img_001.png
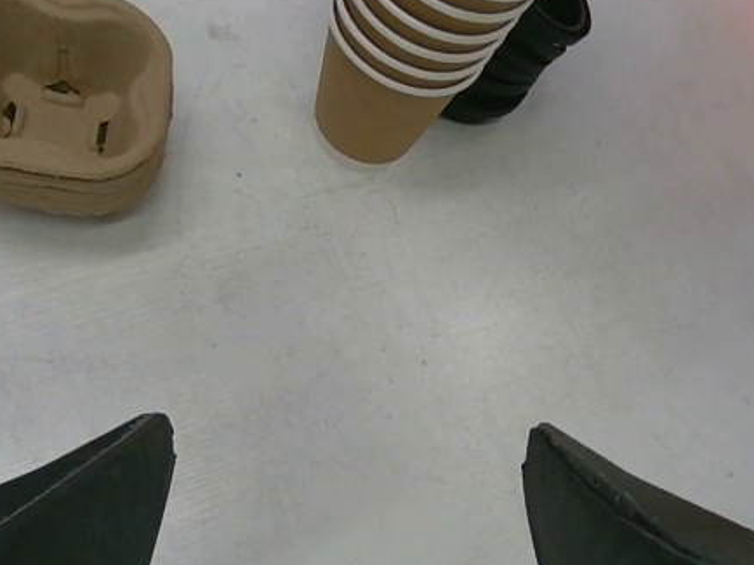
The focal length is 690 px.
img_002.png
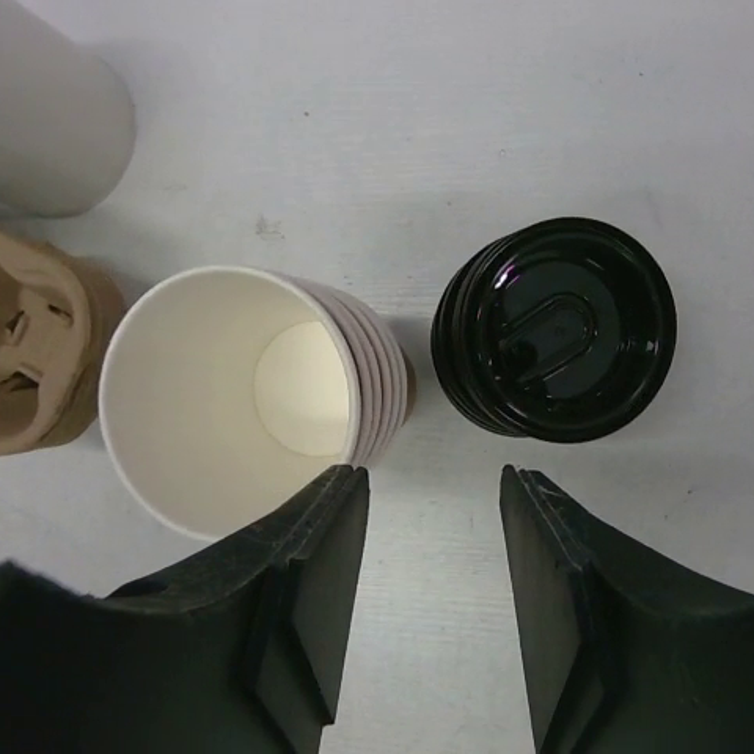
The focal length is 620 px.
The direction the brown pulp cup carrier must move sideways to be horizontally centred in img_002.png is right.
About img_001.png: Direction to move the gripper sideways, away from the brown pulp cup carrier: right.
